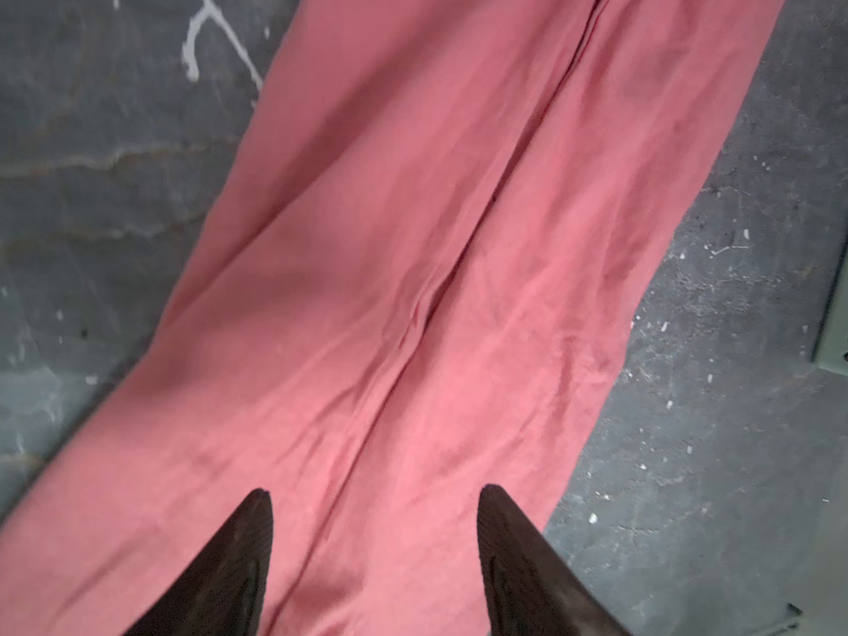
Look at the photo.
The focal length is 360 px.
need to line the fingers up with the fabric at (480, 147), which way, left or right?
right

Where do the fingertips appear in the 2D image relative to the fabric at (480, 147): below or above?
below

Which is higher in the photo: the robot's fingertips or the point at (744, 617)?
the robot's fingertips

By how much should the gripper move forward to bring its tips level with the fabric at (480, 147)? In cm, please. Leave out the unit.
11.1

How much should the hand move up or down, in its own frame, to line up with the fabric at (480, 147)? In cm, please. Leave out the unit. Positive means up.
7.5

